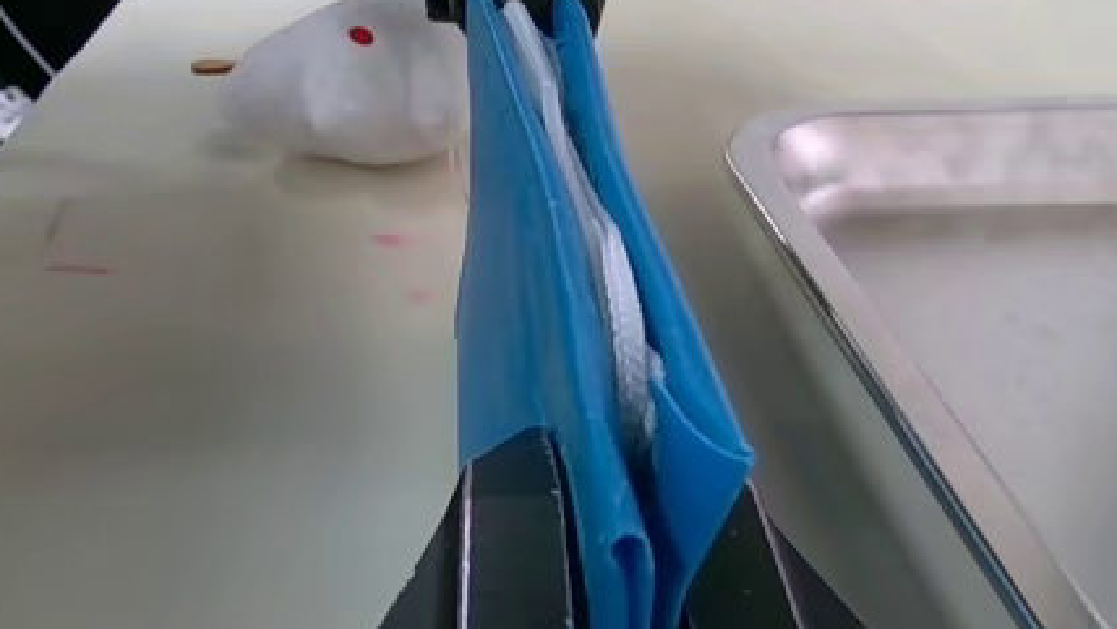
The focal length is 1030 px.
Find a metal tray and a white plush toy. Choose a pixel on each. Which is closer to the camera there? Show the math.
Metal tray: at (1066, 291), depth ≈ 26.5 cm
White plush toy: at (358, 82), depth ≈ 29.4 cm
Comparison: 26.5 < 29.4
Closer to the camera: metal tray
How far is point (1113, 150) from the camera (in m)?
0.307
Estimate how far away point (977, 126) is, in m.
0.295
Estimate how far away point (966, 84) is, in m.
0.393
